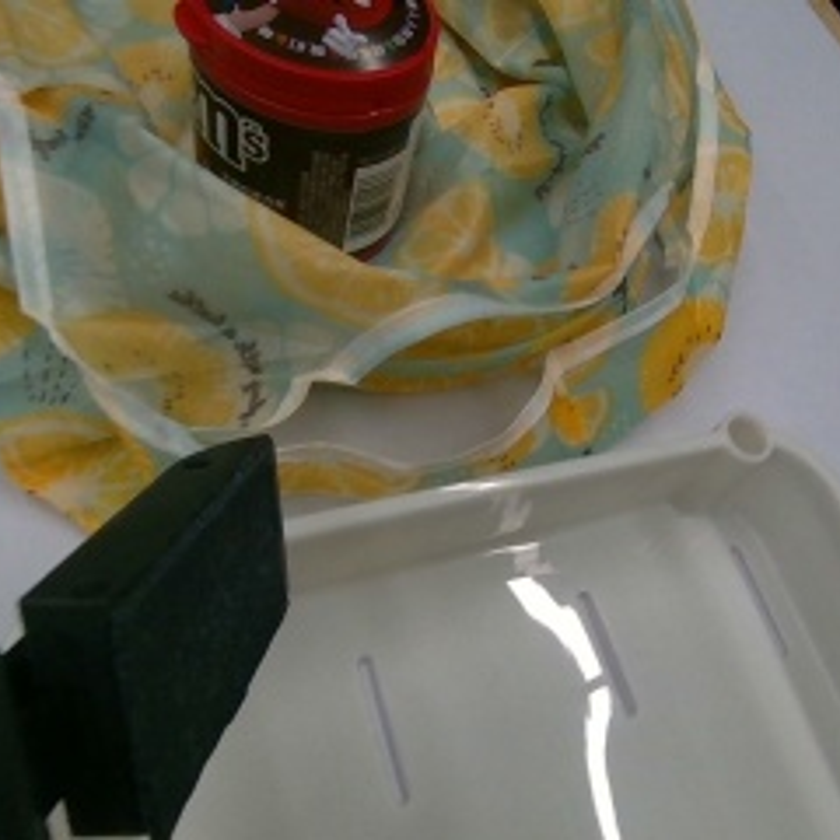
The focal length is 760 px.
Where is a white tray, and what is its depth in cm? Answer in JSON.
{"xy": [586, 656], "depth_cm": 20.9}
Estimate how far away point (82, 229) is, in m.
0.178
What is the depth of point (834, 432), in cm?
28.5
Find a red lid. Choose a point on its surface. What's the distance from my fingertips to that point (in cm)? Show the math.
Where the fingertips would meet: pixel (576, 464), depth ≈ 11.2 cm
Red lid: pixel (323, 61), depth ≈ 18.5 cm
Ahead = object depth - fingertip depth = 18.5 - 11.2 = 7.3 cm
Right of the fingertips ≈ -5.6 cm
Down from the fingertips ≈ -9.4 cm
Total distance = sqrt(ahead^2 + right^2 + down^2) = sqrt(7.3^2 + (-5.6)^2 + (-9.4)^2) = 13.2 cm
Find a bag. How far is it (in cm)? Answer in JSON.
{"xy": [148, 323], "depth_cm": 18.3}
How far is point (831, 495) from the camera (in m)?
0.219
